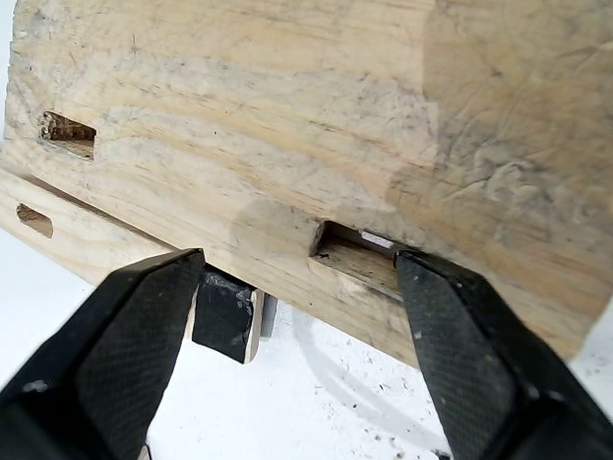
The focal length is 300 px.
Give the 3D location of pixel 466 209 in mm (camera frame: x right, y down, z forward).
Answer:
(43, -6, 81)

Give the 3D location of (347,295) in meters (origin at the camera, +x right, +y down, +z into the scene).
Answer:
(0.014, 0.022, 0.099)

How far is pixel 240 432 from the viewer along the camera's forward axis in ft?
0.502

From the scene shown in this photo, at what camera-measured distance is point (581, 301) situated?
7.5 cm

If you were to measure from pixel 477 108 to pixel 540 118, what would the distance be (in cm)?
1.4

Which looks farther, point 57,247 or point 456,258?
point 57,247

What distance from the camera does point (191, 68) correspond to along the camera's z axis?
106 millimetres

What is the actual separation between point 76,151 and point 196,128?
0.073 metres

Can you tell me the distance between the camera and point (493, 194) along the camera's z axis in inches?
3.08

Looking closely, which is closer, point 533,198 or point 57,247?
point 533,198

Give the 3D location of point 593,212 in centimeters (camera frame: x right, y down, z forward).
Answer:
(6.9, -0.4, 7.2)

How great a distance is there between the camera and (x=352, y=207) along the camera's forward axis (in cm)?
9.2

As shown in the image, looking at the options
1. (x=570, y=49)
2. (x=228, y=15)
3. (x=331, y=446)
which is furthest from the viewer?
(x=331, y=446)

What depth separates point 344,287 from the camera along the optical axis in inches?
3.88

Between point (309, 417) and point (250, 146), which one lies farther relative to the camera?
point (309, 417)

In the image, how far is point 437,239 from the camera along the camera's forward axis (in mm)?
85

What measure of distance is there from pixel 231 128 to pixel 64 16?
0.094 m

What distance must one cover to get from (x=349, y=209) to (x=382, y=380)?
0.081 m

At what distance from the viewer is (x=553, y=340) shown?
0.260 ft

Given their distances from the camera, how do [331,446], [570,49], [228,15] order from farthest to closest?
[331,446] > [228,15] > [570,49]

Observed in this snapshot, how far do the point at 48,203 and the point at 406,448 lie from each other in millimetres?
202

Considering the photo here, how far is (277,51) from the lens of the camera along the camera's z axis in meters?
0.093

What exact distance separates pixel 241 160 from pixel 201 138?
0.060 feet
